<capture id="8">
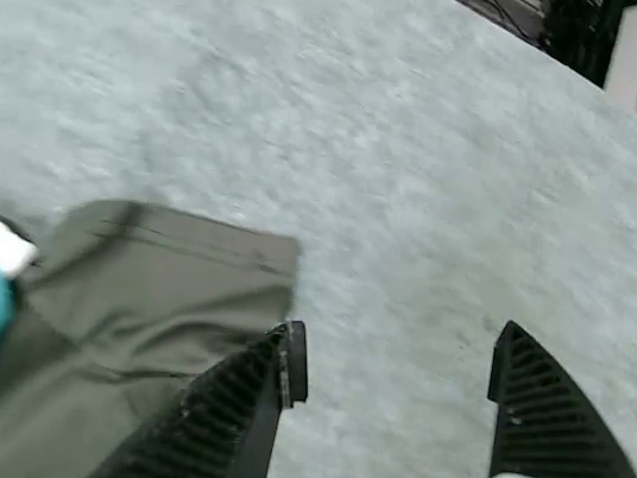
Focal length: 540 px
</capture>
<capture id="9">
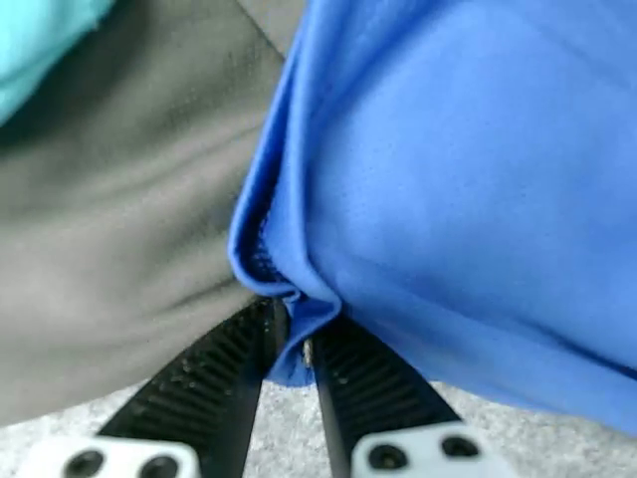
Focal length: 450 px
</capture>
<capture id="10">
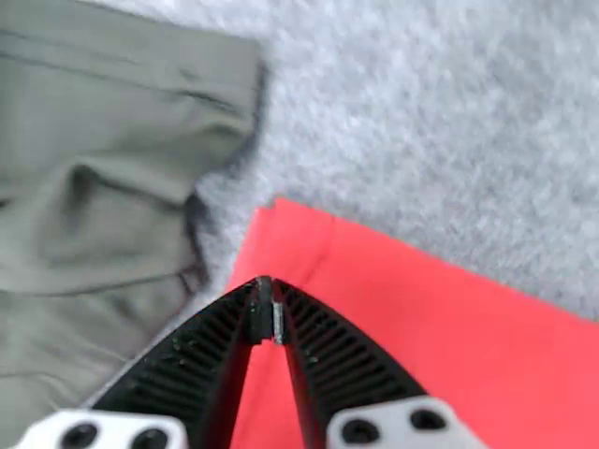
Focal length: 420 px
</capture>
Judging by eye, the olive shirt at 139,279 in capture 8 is 239 millimetres from the camera.
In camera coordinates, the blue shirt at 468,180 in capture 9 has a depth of 134 millimetres.
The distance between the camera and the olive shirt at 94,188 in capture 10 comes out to 116 millimetres.
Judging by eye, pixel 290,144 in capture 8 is 280 millimetres from the camera.
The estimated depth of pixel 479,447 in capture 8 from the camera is 267 millimetres.
